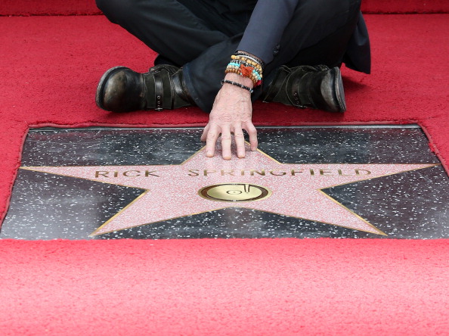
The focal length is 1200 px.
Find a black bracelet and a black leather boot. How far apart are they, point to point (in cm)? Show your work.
Black bracelet: pixel (237, 85), depth: about 261.6 cm
Black leather boot: pixel (142, 89), depth: about 293.7 cm
Difference in the image plane: about 22.9 cm
Depth difference = 293.7 - 261.6 = 32.1 cm
Distance = sqrt(difference in the image plane^2 + depth difference^2) = sqrt(22.9^2 + 32.1^2) = 39.4 cm
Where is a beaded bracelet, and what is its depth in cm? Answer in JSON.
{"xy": [245, 72], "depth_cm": 261.4}
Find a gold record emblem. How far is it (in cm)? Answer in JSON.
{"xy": [234, 192], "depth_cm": 243.9}
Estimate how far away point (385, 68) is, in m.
3.376
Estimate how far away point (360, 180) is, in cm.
250.7
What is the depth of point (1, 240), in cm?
219.8
